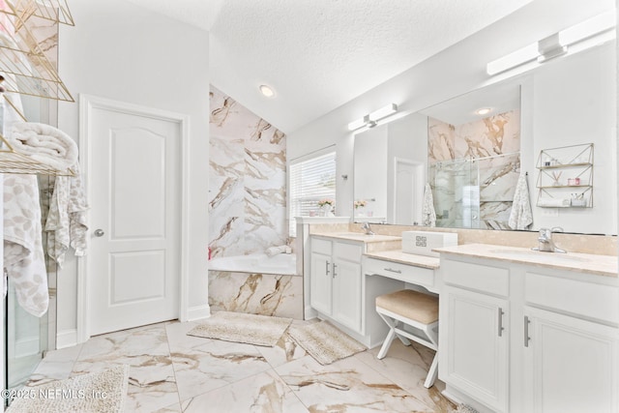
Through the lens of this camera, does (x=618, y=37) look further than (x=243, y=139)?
No

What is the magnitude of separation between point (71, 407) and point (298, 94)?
11.1ft

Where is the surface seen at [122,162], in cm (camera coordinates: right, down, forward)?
(-168, -40, 257)

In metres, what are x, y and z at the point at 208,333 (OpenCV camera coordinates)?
(-0.88, 1.10, 2.49)

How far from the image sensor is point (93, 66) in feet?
7.89

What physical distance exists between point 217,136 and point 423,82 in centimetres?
284

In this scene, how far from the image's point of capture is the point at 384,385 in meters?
1.78

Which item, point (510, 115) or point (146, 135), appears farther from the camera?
point (146, 135)

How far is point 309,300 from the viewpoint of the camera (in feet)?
9.53

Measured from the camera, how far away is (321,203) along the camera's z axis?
338 centimetres

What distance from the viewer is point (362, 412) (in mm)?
1538

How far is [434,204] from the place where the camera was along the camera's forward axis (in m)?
2.35

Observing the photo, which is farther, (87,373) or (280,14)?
(280,14)

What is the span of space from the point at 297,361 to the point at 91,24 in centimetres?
316

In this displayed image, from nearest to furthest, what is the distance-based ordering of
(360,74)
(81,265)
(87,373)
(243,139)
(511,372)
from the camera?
(511,372), (87,373), (81,265), (360,74), (243,139)

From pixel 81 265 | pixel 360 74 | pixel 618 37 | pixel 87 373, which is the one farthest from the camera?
pixel 360 74

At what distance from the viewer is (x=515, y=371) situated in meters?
1.35

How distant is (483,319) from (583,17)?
1773 millimetres

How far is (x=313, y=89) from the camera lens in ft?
11.0

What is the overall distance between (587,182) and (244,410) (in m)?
2.25

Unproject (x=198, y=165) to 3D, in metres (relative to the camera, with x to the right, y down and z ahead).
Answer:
(-1.11, -0.41, 2.89)

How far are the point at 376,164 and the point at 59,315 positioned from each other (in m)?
3.01

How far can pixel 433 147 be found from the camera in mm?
2369
